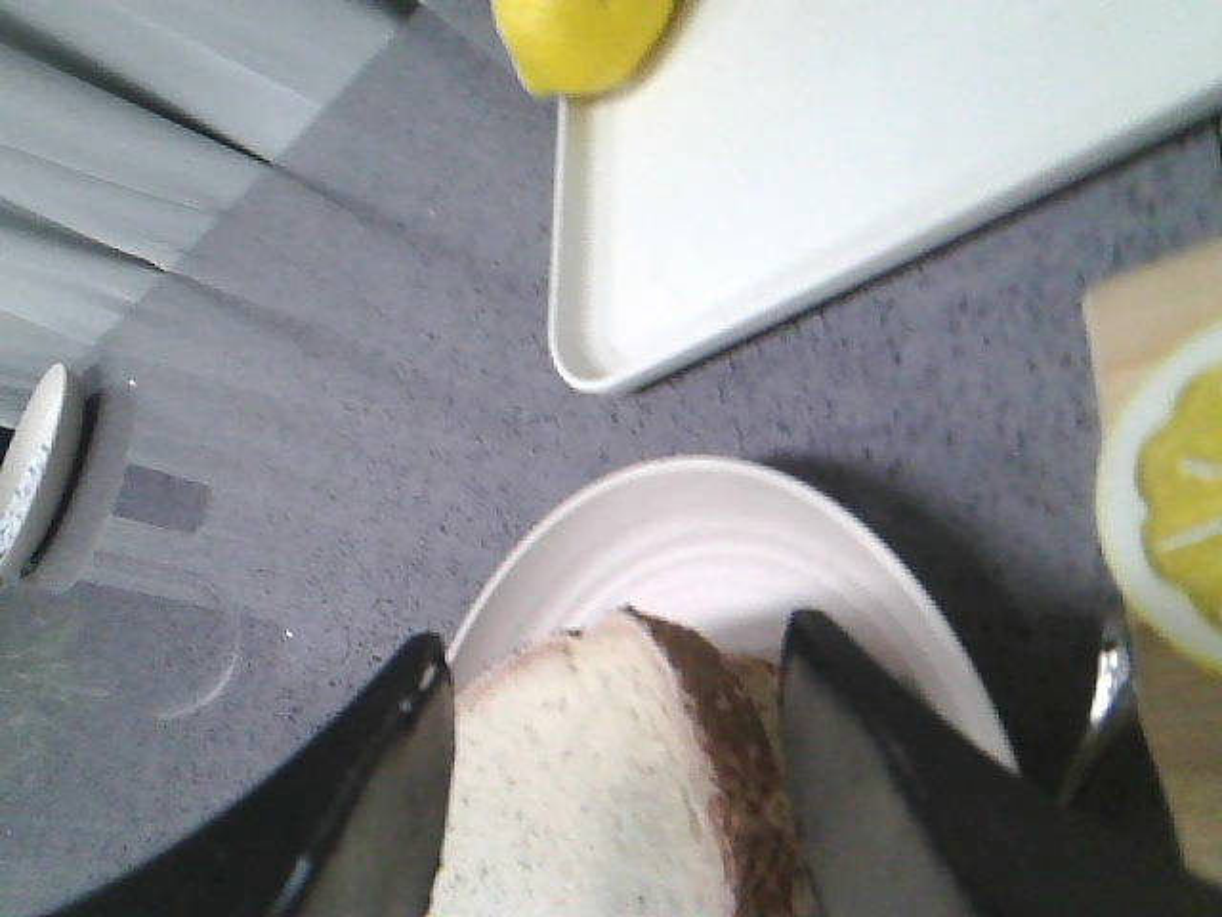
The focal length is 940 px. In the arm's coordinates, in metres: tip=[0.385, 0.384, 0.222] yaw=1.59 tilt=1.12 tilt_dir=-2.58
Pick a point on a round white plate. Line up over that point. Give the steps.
Round white plate: pixel (718, 545)
Going straight down, the gripper lands at: (1030, 786)
Error right in the picture ≈ -0.059 m
Error up in the picture ≈ 0.064 m
Picture right, in the arm's axes = (cos(yaw), sin(yaw)) = (cos(1.59), sin(1.59)) = (-0.019, 1.000)
Picture up, in the arm's axes = (-sin(yaw), cos(yaw)) = (-1.000, -0.019)
Move = error right × picture right + error up × picture up = -0.059 × (-0.019, 1.000) + 0.064 × (-1.000, -0.019) = (-0.063, -0.060) m
New position = tip + move = (0.385, 0.384) + (-0.063, -0.060) = (0.322, 0.324) m
Distance to move = √((-0.063)² + (-0.060)²) = 0.087 m
Lined up to begin with (within 0.02 m)? 0.087 ≥ 0.02, so no
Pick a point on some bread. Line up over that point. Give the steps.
Bread: pixel (617, 778)
Going straight down, the gripper lands at: (1030, 786)
Error right in the picture ≈ -0.049 m
Error up in the picture ≈ 0.002 m
Picture right, in the arm's axes = (cos(yaw), sin(yaw)) = (cos(1.59), sin(1.59)) = (-0.019, 1.000)
Picture up, in the arm's axes = (-sin(yaw), cos(yaw)) = (-1.000, -0.019)
Move = error right × picture right + error up × picture up = -0.049 × (-0.019, 1.000) + 0.002 × (-1.000, -0.019) = (-0.001, -0.049) m
New position = tip + move = (0.385, 0.384) + (-0.001, -0.049) = (0.384, 0.335) m
Distance to move = √((-0.001)² + (-0.049)²) = 0.049 m
Lined up to begin with (within 0.02 m)? 0.049 ≥ 0.02, so no
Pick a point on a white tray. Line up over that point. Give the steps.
White tray: pixel (799, 144)
Going straight down, the gripper lands at: (1030, 786)
Error right in the picture ≈ -0.023 m
Error up in the picture ≈ 0.183 m
Picture right, in the arm's axes = (cos(yaw), sin(yaw)) = (cos(1.59), sin(1.59)) = (-0.019, 1.000)
Picture up, in the arm's axes = (-sin(yaw), cos(yaw)) = (-1.000, -0.019)
Move = error right × picture right + error up × picture up = -0.023 × (-0.019, 1.000) + 0.183 × (-1.000, -0.019) = (-0.183, -0.026) m
New position = tip + move = (0.385, 0.384) + (-0.183, -0.026) = (0.202, 0.358) m
Distance to move = √((-0.183)² + (-0.026)²) = 0.185 m
Lined up to begin with (within 0.02 m)? 0.185 ≥ 0.02, so no
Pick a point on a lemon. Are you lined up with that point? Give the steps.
Lemon: pixel (569, 46)
Going straight down, the gripper lands at: (1030, 786)
Error right in the picture ≈ -0.081 m
Error up in the picture ≈ 0.250 m
Picture right, in the arm's axes = (cos(yaw), sin(yaw)) = (cos(1.59), sin(1.59)) = (-0.019, 1.000)
Picture up, in the arm's axes = (-sin(yaw), cos(yaw)) = (-1.000, -0.019)
Move = error right × picture right + error up × picture up = -0.081 × (-0.019, 1.000) + 0.250 × (-1.000, -0.019) = (-0.248, -0.086) m
New position = tip + move = (0.385, 0.384) + (-0.248, -0.086) = (0.137, 0.298) m
Distance to move = √((-0.248)² + (-0.086)²) = 0.262 m
Lined up (within 0.02 m)? 0.262 ≥ 0.02, so no
